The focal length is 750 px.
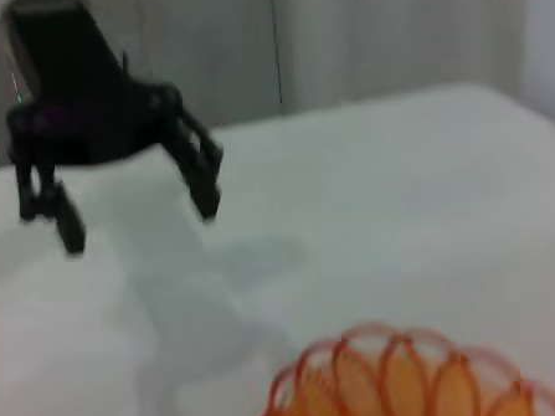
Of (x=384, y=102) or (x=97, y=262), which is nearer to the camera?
(x=97, y=262)

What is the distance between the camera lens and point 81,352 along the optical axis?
1.569ft

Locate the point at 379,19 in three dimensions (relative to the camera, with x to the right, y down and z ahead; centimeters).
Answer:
(15.9, -29.6, 118.8)

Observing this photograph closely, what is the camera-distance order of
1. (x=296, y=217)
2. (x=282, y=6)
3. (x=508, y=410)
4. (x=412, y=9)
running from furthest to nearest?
(x=282, y=6) > (x=412, y=9) > (x=296, y=217) > (x=508, y=410)

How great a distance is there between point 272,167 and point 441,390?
1.219 feet

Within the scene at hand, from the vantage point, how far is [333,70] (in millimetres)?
1437

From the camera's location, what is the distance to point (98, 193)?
2.212ft

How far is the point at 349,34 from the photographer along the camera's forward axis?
51.99 inches

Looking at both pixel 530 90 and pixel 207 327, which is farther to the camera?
pixel 530 90

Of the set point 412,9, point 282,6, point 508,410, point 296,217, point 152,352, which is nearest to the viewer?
point 508,410

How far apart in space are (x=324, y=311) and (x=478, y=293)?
105 mm

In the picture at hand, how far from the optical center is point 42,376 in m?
0.459

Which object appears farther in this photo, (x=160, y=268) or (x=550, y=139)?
(x=550, y=139)

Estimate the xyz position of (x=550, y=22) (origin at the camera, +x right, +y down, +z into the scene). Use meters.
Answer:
(0.280, -0.191, 0.790)

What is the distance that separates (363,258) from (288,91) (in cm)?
124.0

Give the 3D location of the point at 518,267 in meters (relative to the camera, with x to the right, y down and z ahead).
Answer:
(0.170, 0.042, 0.542)

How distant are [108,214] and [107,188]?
0.167 feet

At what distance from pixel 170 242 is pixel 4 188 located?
0.203 m

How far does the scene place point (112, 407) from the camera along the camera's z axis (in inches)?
17.02

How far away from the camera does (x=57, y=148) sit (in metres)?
0.354

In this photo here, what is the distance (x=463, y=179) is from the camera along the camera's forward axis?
664mm

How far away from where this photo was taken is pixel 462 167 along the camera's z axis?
2.252ft

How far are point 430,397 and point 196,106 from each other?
1473 millimetres
